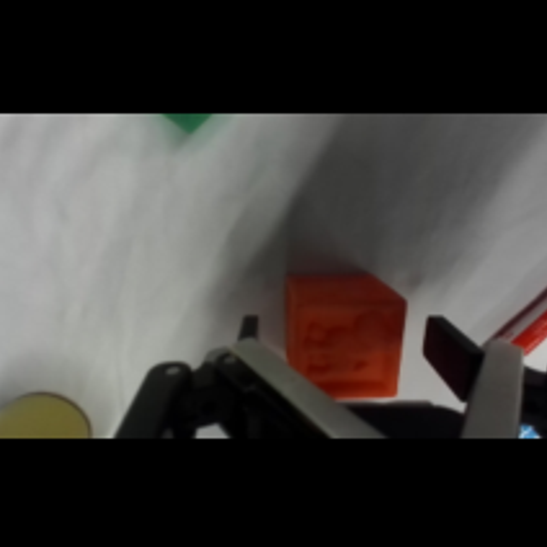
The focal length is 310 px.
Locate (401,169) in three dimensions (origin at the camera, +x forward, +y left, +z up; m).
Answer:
(0.187, -0.077, 0.063)

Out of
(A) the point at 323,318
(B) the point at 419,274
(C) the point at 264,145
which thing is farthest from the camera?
(B) the point at 419,274

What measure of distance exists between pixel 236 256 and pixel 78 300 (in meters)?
0.104

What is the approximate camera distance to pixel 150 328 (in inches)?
8.11

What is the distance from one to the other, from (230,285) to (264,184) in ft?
0.216

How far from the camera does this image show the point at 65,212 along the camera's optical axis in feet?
0.611

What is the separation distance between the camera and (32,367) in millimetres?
210

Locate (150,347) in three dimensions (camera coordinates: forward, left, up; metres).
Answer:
(0.209, 0.082, -0.049)

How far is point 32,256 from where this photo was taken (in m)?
0.192

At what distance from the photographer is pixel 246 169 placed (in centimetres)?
18.4

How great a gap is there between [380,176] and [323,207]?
38mm

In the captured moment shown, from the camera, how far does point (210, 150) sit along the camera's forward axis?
0.181 metres

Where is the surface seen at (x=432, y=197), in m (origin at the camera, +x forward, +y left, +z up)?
(0.192, -0.098, 0.047)

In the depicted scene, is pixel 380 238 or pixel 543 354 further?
pixel 543 354

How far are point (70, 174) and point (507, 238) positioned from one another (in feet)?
0.885

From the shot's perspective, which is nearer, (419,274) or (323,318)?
(323,318)

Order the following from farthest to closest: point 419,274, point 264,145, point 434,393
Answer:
point 434,393
point 419,274
point 264,145

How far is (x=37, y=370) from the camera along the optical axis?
211mm

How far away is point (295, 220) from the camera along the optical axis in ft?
0.631

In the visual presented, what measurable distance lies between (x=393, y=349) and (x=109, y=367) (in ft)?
0.598

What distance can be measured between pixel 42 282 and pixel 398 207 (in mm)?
225

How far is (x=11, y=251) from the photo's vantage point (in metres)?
0.191

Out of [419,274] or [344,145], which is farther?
[419,274]
